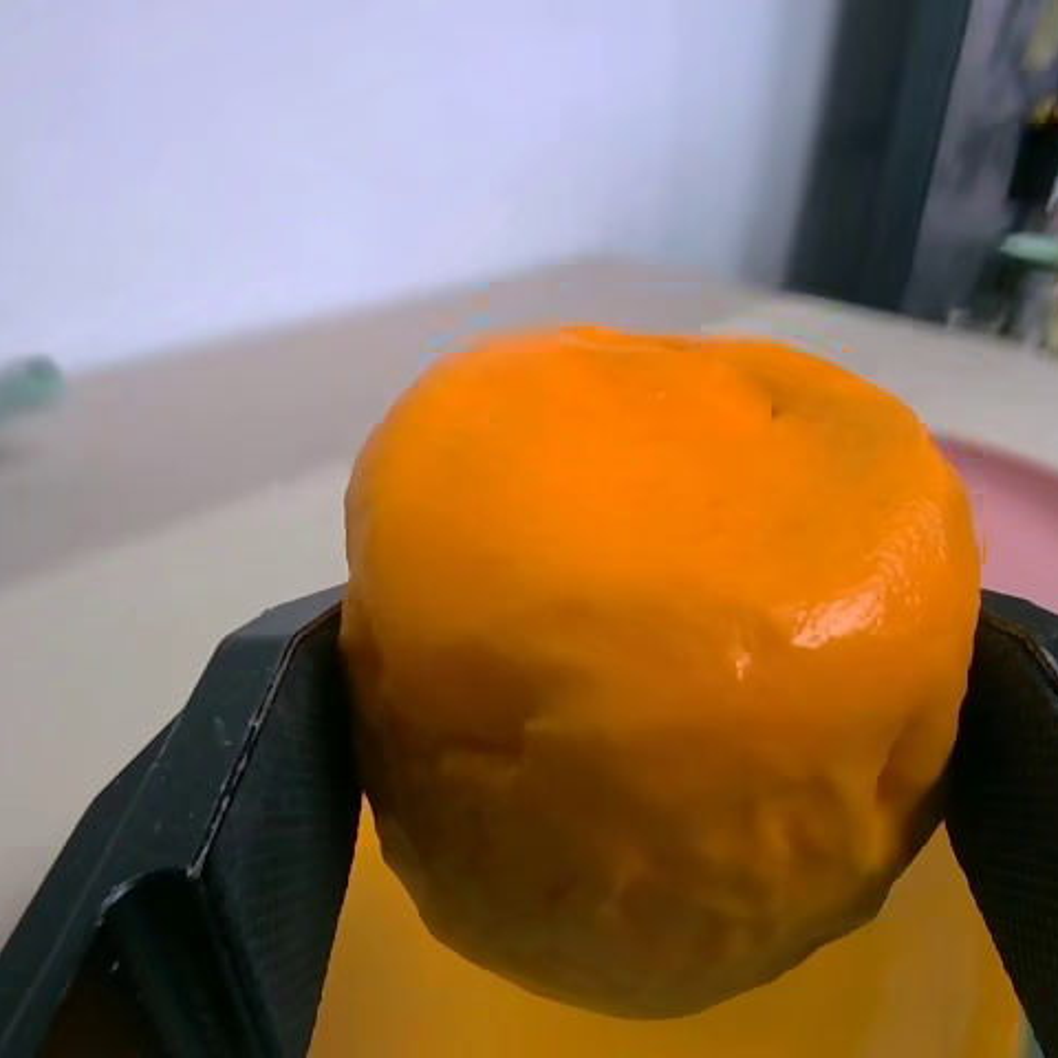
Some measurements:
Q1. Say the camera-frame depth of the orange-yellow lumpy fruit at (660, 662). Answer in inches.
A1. Somewhere near 2.5in.

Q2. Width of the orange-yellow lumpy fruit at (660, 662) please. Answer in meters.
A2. 0.054m wide.

